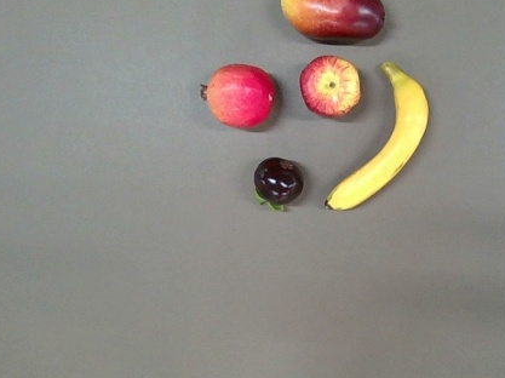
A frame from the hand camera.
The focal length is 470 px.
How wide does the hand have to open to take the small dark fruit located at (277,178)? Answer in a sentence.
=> The breadth of the small dark fruit located at (277,178) is about 59mm.
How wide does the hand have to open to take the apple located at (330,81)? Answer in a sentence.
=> The breadth of the apple located at (330,81) is about 67mm.
